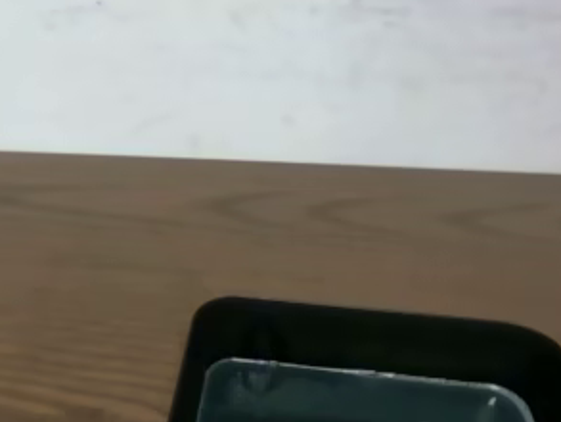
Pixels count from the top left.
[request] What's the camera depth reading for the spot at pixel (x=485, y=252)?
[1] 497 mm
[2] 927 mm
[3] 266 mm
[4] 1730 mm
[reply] [1]
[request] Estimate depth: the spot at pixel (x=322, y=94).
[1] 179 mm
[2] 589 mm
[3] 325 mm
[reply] [2]
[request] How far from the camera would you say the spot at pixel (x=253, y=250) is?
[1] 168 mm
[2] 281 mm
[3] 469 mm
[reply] [3]
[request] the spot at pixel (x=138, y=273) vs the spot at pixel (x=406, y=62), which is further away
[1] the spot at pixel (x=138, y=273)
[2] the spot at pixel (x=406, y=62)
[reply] [2]
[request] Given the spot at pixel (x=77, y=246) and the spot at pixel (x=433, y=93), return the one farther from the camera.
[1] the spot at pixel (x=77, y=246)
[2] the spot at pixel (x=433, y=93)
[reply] [2]
